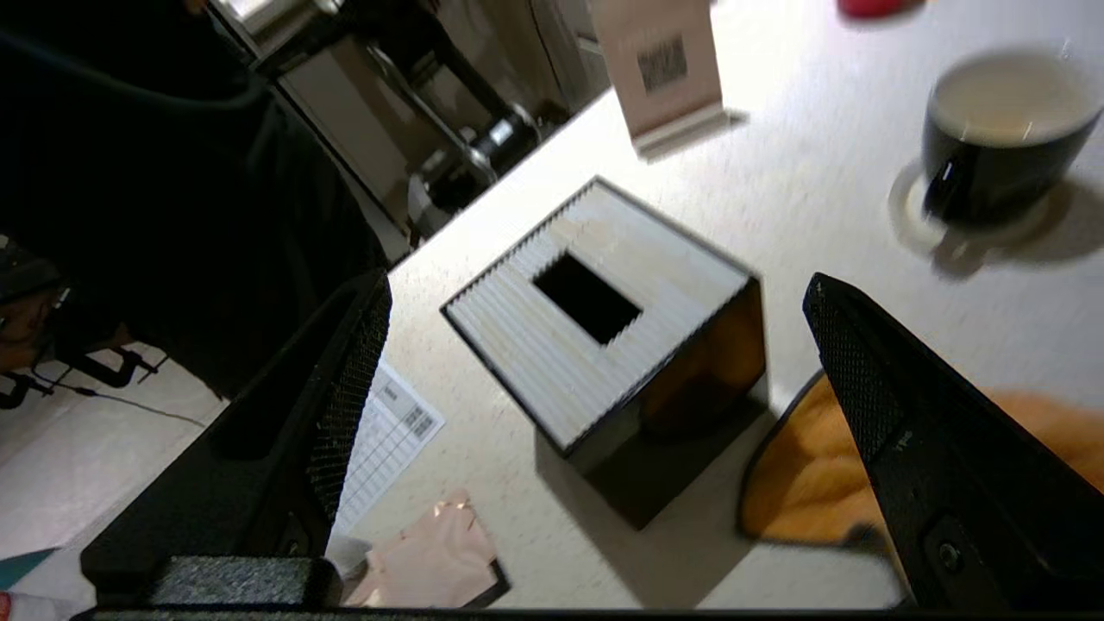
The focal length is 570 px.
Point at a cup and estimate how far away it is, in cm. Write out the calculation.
Pixel: (1000, 139)
Edge pixels: (1010, 50), (1016, 218)
Apparent size = sqrt((1016 - 1010)^2 + (218 - 50)^2) = 168 px
True size ≈ 11.1 cm
Depth = focal length * true size / apparent size = 570 * 11.1 / 168 = 37.7 cm
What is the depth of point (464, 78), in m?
1.35
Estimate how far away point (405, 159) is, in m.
1.85
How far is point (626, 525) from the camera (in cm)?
38.4
